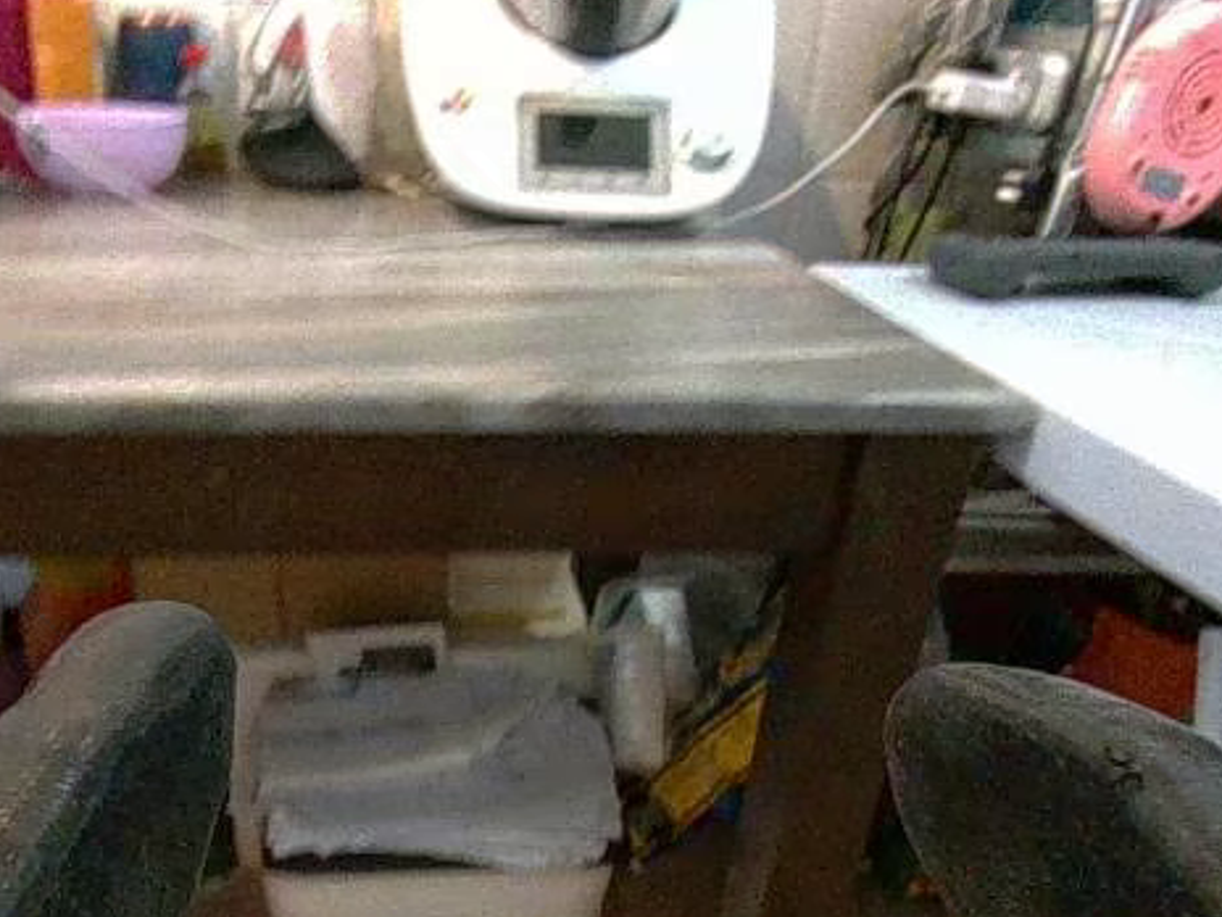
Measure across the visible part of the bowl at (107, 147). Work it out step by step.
Physical span ≈ 12.2 cm
Edge pixels: (19, 147), (183, 147)
Span in pixels = 183 - 19 = 164 px
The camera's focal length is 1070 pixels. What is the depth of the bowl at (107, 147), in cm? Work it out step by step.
Depth = focal length * physical span / span in pixels = 1070 * 12.2 / 164 = 79.6 cm
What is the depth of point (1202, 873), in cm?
6.6
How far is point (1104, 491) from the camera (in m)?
0.459
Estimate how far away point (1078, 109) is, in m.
0.772
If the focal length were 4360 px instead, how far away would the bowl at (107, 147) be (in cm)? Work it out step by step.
Depth = focal length * physical span / span in pixels = 4360 * 12.2 / 164 = 324.3 cm
